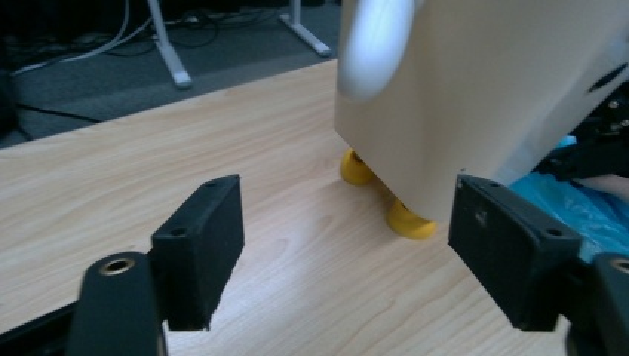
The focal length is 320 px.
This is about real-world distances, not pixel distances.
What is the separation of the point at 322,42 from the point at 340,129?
67.99 inches

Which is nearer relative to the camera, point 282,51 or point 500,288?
point 500,288

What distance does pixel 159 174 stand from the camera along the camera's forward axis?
0.327 meters

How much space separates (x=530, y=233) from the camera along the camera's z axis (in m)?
0.069

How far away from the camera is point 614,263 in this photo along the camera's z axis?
62 mm

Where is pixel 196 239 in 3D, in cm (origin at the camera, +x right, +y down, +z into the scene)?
(-2.5, 1.3, 6.9)

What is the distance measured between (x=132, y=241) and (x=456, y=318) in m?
0.279

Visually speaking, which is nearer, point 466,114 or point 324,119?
point 466,114

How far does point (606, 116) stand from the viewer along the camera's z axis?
283 mm

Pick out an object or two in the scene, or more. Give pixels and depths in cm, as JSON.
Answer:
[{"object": "yellow feet", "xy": [410, 221], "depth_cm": 29.3}, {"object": "bag", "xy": [586, 212], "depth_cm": 30.8}, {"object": "bin", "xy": [490, 89], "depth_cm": 15.3}]

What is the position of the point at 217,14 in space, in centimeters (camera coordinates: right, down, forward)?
(-59.3, -99.6, 193.5)

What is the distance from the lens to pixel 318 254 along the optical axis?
28.5 centimetres

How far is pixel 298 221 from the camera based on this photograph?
0.305 m

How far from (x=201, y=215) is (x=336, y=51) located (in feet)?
6.089

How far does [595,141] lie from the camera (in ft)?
0.950

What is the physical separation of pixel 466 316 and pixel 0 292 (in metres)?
0.360

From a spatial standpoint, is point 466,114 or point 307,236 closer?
point 466,114

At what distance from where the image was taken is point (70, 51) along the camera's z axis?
1551 millimetres
